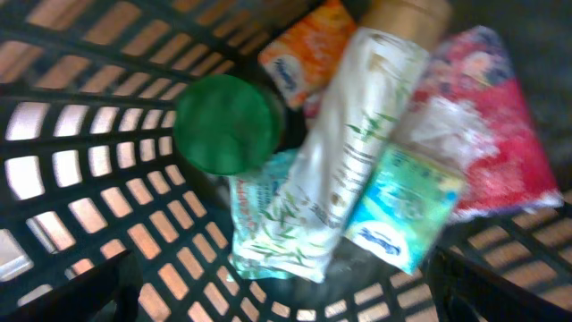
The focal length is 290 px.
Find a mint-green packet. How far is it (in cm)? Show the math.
Position in the image: (404, 208)
Opposite edges: (379, 256), (428, 160)
Size in pixels = sqrt((428 - 379)^2 + (256 - 160)^2) = 108 px
True size ≈ 7.2 cm
Depth = focal length * true size / size in pixels = 290 * 7.2 / 108 = 19.3 cm
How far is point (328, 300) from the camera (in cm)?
27.9
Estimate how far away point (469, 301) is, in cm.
7.3
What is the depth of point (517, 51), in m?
0.225
